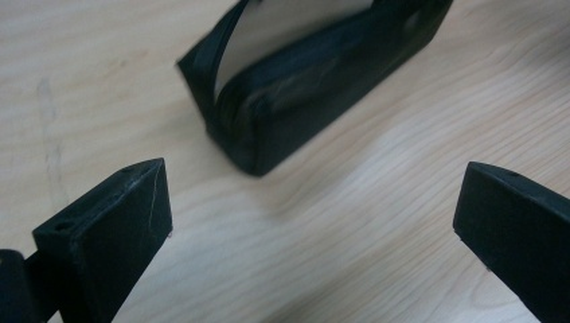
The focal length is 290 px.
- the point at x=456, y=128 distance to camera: 8 in
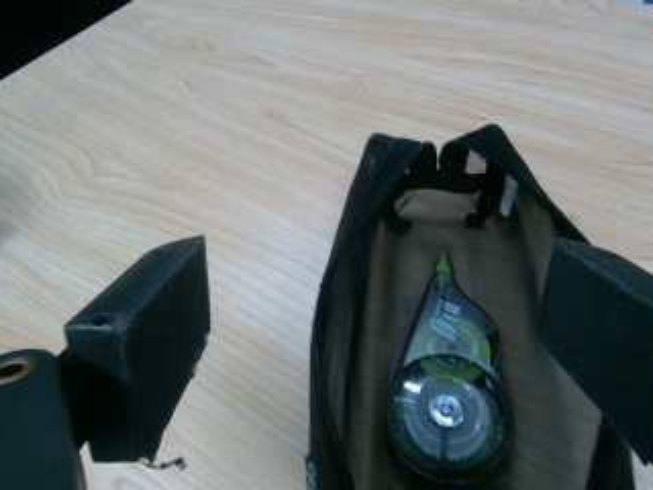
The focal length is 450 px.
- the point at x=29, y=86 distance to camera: 16 in
